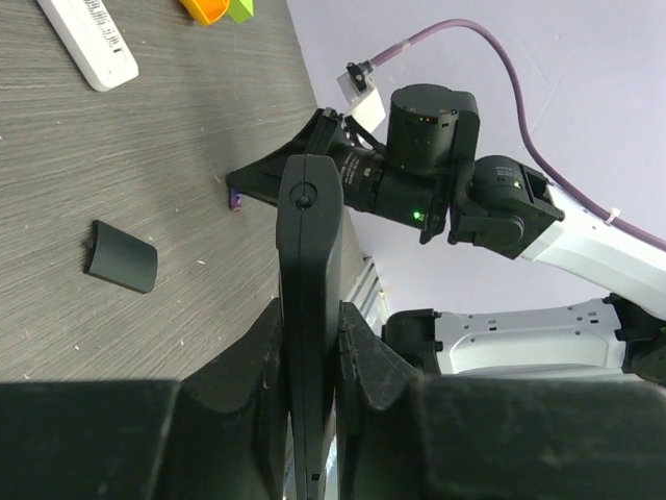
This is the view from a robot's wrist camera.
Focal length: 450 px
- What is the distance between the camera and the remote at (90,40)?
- 30.2cm
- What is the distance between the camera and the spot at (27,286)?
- 24.9cm
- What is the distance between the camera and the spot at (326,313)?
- 9.0cm
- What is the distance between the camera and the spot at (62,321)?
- 26.4cm
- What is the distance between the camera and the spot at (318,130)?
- 41.9cm
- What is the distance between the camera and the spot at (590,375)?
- 49.6cm
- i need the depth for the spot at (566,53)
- 69.1cm
